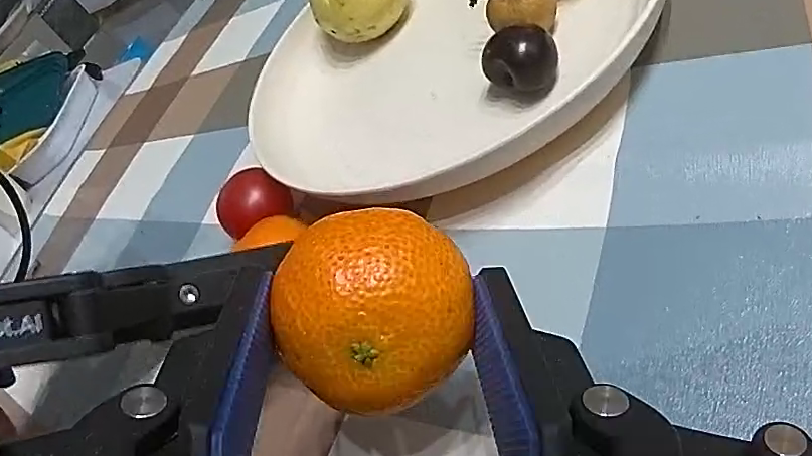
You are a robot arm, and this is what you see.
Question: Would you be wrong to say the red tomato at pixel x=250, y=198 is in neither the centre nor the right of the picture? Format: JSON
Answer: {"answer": "no"}

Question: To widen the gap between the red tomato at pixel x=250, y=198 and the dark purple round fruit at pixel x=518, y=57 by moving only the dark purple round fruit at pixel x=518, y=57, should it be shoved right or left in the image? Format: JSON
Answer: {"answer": "right"}

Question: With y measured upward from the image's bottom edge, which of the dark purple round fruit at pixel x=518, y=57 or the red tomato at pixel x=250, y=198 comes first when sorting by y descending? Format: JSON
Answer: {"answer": "the dark purple round fruit"}

